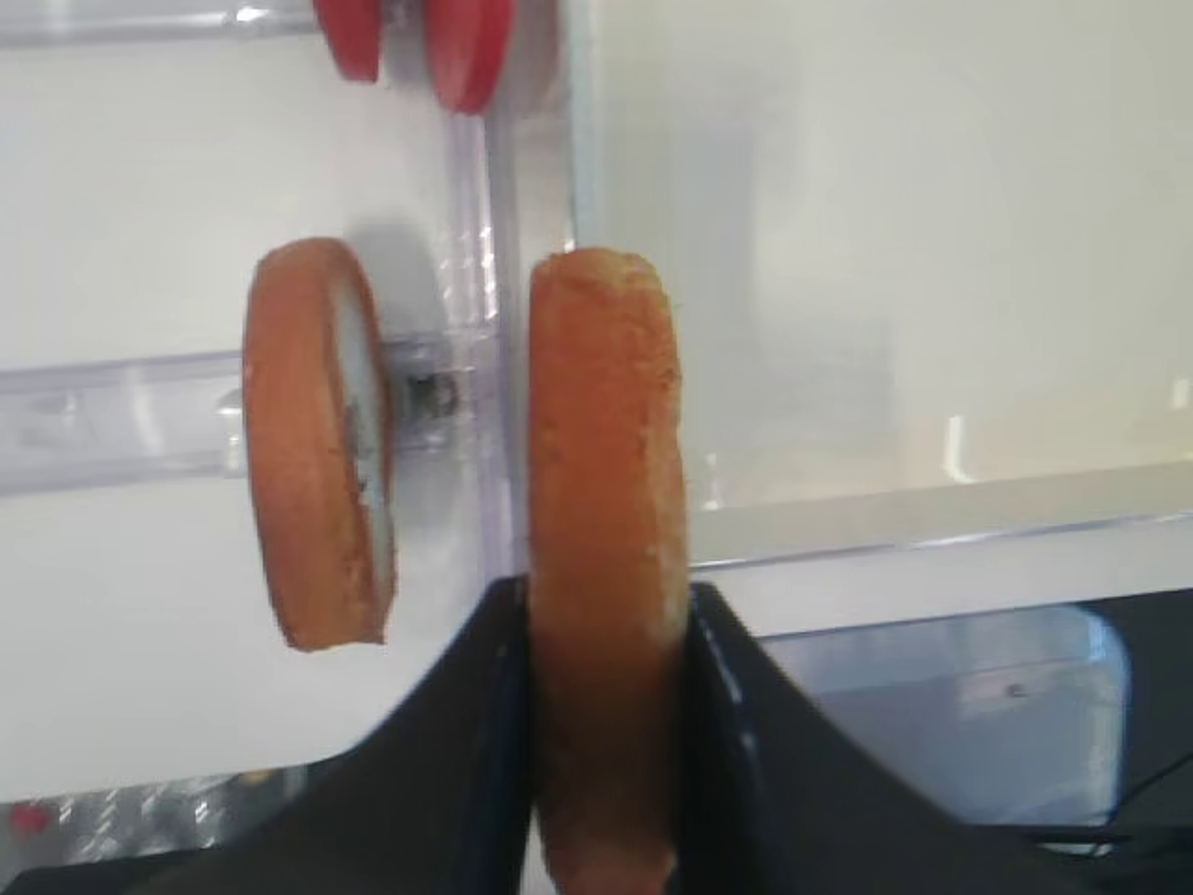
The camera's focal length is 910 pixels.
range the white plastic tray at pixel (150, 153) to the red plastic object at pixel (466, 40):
11.1 cm.
